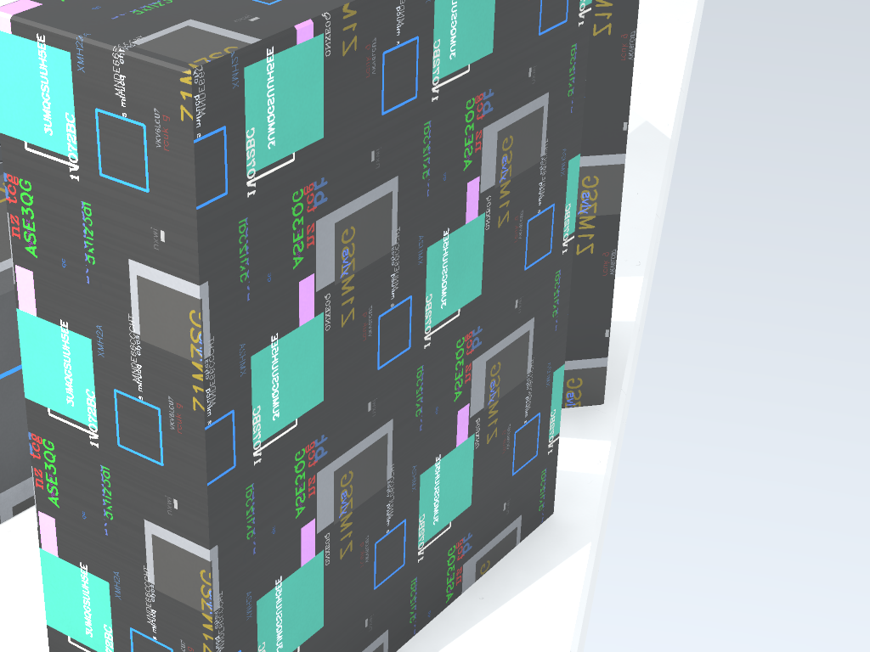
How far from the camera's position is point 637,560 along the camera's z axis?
6.868ft

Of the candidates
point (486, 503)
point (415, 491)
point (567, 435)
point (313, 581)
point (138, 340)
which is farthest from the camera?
point (567, 435)

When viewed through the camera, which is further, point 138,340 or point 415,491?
point 415,491

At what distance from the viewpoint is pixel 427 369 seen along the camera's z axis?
51.3cm

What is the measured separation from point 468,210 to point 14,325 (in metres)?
0.16

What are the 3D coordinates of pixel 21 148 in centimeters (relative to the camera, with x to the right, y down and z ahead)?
(-9.8, -4.2, 43.0)

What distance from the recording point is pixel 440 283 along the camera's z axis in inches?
19.83

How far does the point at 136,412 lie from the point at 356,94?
0.311ft

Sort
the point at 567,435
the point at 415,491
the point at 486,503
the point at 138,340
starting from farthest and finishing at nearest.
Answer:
1. the point at 567,435
2. the point at 486,503
3. the point at 415,491
4. the point at 138,340

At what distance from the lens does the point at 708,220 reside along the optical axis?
113.97 inches

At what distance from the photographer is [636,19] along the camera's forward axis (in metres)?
0.60

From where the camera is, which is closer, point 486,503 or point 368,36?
point 368,36

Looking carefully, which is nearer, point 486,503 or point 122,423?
point 122,423

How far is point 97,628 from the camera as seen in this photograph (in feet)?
1.61

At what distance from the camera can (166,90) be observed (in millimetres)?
394

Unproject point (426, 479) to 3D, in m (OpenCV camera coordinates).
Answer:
(-0.003, 0.045, 0.532)

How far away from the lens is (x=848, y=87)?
134.75 inches

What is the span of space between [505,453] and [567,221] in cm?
7.6

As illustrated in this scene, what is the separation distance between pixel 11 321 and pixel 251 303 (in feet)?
0.56

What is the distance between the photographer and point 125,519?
46.4 cm

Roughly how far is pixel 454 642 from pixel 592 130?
0.18m

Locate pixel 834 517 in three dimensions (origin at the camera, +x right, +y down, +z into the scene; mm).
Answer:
(482, 231, 2181)

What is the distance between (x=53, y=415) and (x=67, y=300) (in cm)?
3.7
